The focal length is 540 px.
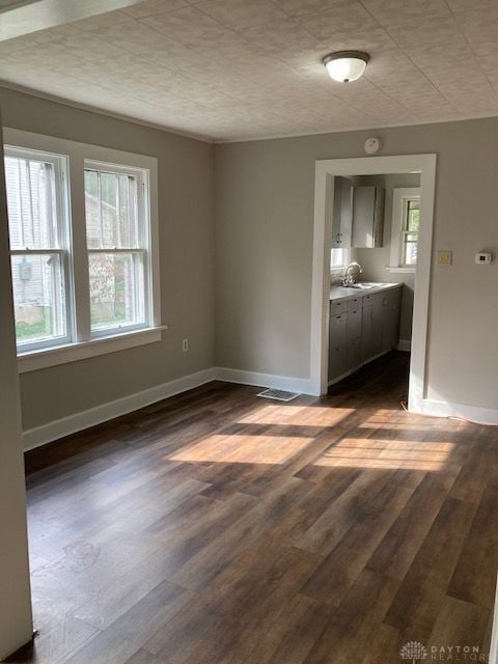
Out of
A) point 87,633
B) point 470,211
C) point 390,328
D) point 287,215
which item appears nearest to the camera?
point 87,633

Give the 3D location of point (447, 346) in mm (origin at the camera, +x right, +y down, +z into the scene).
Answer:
(1633, 115, 4461)

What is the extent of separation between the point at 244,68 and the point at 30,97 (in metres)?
1.50

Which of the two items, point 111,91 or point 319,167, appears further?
point 319,167

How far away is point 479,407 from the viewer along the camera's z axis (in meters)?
4.39

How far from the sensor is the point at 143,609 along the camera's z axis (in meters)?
2.17

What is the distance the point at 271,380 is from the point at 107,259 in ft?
6.57

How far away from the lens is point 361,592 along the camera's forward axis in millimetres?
2275

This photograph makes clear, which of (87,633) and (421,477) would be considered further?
(421,477)

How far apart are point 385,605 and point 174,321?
3.33 metres

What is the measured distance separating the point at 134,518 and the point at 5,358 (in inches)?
54.2

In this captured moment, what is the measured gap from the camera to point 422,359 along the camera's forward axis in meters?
4.56

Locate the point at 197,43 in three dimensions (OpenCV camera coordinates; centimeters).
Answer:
(-24, -135, 254)

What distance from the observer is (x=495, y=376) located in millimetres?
4297

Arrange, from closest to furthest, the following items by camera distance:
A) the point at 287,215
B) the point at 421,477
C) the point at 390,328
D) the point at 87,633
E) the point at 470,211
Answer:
the point at 87,633
the point at 421,477
the point at 470,211
the point at 287,215
the point at 390,328

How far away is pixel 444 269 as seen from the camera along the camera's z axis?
4.39 m

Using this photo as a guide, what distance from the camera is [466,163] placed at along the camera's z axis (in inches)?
166

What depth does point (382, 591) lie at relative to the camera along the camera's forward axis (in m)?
2.28

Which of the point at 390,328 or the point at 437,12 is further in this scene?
the point at 390,328

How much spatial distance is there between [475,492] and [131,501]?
2.00 metres

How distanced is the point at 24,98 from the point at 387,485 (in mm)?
3316

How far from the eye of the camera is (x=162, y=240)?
4770 millimetres

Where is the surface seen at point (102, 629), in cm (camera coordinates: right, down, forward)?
(-56, 113, 206)
